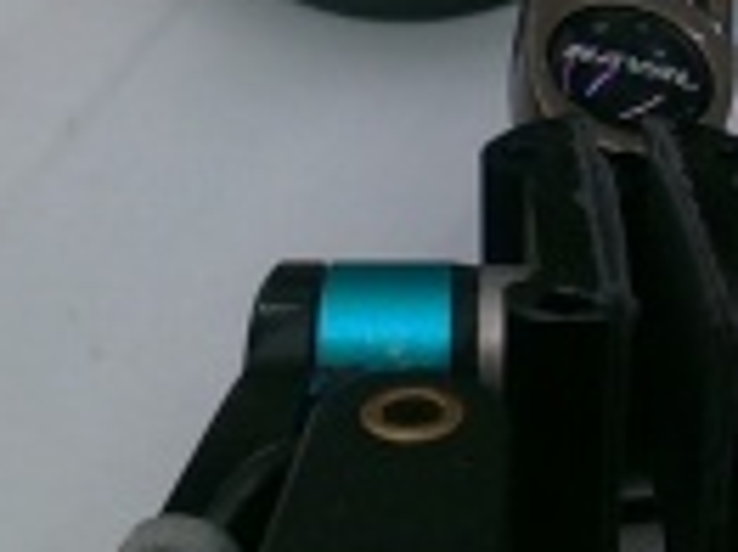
<question>What's the range from the camera to point [301, 154]? Reply in plain English.</question>
<answer>I'd estimate 31.3 cm.</answer>
<question>What is the direct line distance between point [369, 430] and point [183, 245]? Reply in plain English.</question>
<answer>It's about 24.5 cm.</answer>
<question>Which sits closer to the camera, point [369, 430] or point [470, 143], in this frame? Reply in plain English.</question>
<answer>That would be point [369, 430].</answer>
<question>What's the as-the-crow-flies distance from point [273, 143] to point [87, 363]? Reply in plain English.</question>
<answer>It's about 7.0 cm.</answer>
<question>What's the distance to point [273, 143] from the camera position? Reply in plain English.</question>
<answer>31.5 cm from the camera.</answer>
<question>Not the pixel distance, the real one: how far is point [301, 154] from point [30, 414]? Reply in plain English.</question>
<answer>My estimate is 9.0 cm.</answer>
